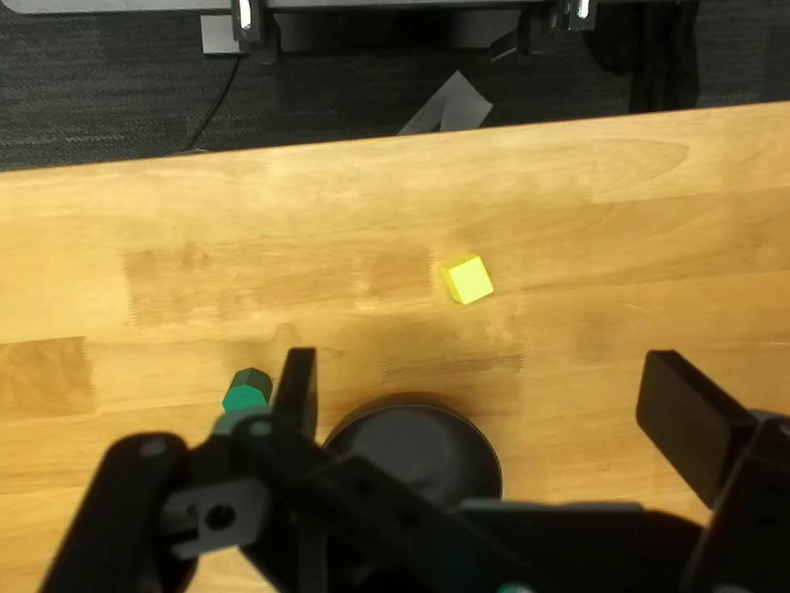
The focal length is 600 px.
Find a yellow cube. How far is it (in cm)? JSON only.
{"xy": [468, 281], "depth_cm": 52.0}
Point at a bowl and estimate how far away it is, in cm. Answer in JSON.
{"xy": [427, 448], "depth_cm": 58.8}
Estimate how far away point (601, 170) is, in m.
0.517
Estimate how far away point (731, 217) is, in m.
0.531
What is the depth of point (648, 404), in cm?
15.7
